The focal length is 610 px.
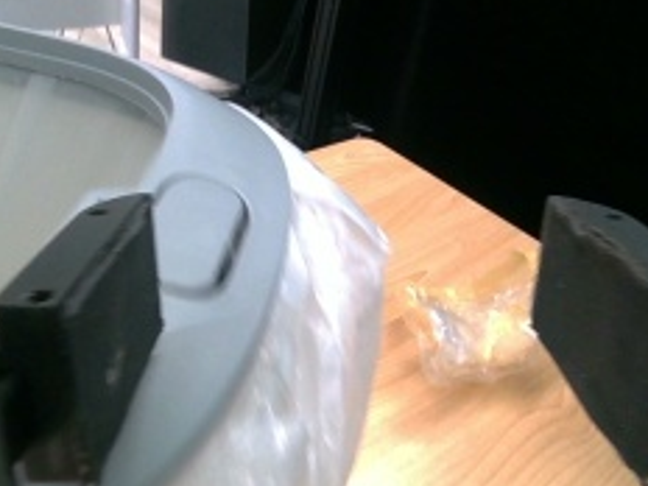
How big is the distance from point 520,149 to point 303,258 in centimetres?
131.2

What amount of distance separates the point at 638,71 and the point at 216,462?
1237 mm

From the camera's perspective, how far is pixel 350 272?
0.164 m

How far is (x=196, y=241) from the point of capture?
131mm

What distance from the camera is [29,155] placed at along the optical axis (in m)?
0.219

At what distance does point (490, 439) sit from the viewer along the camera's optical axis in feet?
1.371

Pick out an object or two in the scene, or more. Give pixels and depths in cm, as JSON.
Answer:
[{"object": "release button", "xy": [199, 233], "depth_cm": 13.4}]

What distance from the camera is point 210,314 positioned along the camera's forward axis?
11.8 centimetres

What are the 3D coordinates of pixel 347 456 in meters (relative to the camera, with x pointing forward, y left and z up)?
(0.152, -0.006, -0.054)

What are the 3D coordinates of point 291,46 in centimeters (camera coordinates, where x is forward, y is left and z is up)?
(176.6, 9.5, 57.3)

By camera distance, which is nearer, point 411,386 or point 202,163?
point 202,163

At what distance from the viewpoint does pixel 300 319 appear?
139 millimetres

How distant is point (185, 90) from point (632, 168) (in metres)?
1.190

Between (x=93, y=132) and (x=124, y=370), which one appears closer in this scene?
(x=124, y=370)

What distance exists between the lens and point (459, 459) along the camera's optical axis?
40.1 cm

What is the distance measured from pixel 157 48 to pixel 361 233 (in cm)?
226.8

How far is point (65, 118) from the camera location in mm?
214

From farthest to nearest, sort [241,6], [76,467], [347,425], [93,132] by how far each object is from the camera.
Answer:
[241,6] > [93,132] > [347,425] > [76,467]
